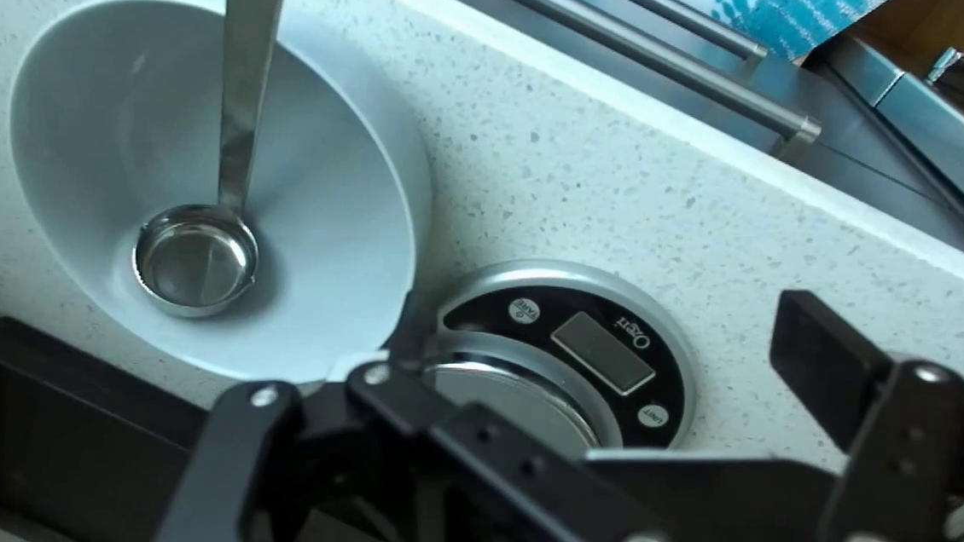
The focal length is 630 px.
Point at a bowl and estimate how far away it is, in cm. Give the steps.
Position in the image: (114, 95)
Endpoints: (10, 137), (427, 231)
Size in pixels = sqrt((427 - 10)**2 + (231 - 137)**2) = 427 px
Real size ~ 16.9 cm
Depth = focal length * real size / size in pixels = 630 * 16.9 / 427 = 24.9 cm
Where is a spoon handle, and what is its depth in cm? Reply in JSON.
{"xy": [243, 42], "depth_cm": 21.1}
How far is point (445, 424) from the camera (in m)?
0.092
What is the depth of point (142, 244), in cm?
29.8
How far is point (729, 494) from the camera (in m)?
0.087
